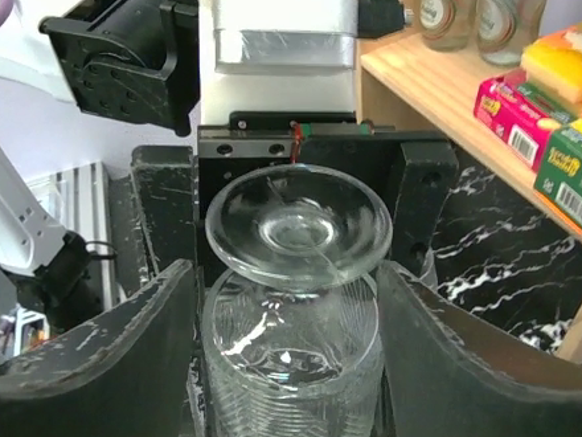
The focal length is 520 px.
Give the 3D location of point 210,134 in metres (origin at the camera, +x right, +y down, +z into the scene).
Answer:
(-0.030, -0.032, 0.195)

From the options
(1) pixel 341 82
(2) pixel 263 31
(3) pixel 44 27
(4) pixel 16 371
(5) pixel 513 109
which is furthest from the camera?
(5) pixel 513 109

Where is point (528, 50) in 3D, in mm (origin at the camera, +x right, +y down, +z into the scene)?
(218, -154, 468)

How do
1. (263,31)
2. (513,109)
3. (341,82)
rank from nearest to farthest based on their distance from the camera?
1. (263,31)
2. (341,82)
3. (513,109)

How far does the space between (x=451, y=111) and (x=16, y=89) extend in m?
0.626

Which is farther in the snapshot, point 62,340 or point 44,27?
point 44,27

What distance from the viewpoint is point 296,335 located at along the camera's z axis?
17.0 cm

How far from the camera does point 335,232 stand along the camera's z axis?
0.158 metres

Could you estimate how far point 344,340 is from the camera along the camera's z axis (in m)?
0.168

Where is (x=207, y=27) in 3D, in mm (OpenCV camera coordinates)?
(-27, -61, 163)

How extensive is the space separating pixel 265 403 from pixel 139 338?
88 millimetres

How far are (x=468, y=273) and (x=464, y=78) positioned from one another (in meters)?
0.246

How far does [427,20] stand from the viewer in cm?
61.1

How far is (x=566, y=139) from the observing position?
16.08 inches

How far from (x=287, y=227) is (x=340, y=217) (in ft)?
0.056

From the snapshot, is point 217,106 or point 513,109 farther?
point 513,109

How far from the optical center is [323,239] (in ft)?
0.514

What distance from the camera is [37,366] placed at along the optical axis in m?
0.077

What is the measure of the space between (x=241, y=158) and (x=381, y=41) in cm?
51.5

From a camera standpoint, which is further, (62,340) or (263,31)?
(263,31)

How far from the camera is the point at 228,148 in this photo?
19.9 centimetres

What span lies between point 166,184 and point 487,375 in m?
0.133

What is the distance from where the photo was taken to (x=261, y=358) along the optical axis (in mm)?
170
